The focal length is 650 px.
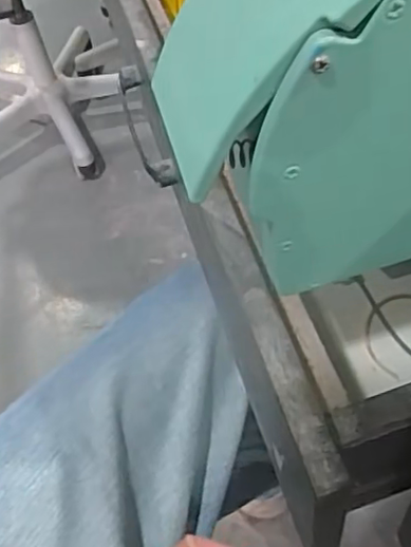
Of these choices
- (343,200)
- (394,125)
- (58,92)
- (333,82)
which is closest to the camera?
(333,82)

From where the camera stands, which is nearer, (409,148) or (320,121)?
(320,121)

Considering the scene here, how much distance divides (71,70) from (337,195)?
1.413 m

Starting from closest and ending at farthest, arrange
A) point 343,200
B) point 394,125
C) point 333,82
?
point 333,82
point 394,125
point 343,200

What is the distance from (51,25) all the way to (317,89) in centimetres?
196.0

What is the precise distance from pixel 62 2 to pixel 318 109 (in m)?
1.912

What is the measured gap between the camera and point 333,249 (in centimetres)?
24.2

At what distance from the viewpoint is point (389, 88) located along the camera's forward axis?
18.4 centimetres

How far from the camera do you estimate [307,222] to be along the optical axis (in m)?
0.225

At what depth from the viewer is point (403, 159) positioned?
21.2 centimetres

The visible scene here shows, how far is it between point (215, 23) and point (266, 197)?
0.202 feet

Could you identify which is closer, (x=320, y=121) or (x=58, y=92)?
(x=320, y=121)

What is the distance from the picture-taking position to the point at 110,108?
148.2 cm

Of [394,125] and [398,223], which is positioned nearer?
[394,125]

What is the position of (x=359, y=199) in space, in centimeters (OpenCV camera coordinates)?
(5.4, -2.6, 22.2)

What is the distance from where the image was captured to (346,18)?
0.161m

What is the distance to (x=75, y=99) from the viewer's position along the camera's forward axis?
1.445 meters

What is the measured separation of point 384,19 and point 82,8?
1.912 m

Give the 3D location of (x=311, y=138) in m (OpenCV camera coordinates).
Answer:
(0.032, -0.041, 0.192)

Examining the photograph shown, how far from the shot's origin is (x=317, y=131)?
0.625 ft

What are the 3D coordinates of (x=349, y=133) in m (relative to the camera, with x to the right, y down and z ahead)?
(0.044, -0.043, 0.195)

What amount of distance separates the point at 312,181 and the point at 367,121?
2.7 centimetres

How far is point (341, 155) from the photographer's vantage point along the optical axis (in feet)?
0.663
